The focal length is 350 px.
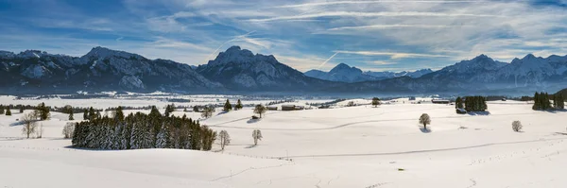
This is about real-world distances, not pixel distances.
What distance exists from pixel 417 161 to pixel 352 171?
21.8 m

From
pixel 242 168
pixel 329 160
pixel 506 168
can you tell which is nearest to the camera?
pixel 506 168

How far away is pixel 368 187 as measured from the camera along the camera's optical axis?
34531 millimetres

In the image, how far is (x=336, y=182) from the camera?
126 ft

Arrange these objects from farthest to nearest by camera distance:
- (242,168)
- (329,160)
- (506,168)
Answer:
(329,160)
(242,168)
(506,168)

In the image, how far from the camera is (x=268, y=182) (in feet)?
127

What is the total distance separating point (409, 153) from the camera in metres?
77.6

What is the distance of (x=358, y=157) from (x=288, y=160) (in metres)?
16.9

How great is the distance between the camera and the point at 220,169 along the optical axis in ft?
149

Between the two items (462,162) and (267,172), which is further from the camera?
(462,162)

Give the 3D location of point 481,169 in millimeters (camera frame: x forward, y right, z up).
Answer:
(41188, 23448, -8954)

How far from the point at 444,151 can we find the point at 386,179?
47.1 m

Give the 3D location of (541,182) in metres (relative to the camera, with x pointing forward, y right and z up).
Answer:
(27.47, 20.41, -7.02)

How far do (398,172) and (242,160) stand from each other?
23602 millimetres

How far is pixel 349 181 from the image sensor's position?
38.7m

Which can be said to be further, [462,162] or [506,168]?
[462,162]

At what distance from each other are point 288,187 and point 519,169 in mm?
24462

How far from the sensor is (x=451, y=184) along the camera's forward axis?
33.1 m

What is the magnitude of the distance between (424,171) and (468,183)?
1248 centimetres

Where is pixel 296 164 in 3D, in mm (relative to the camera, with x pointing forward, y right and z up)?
(54219, 1989, -11050)

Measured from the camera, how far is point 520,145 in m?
79.1

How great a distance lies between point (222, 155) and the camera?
188 ft
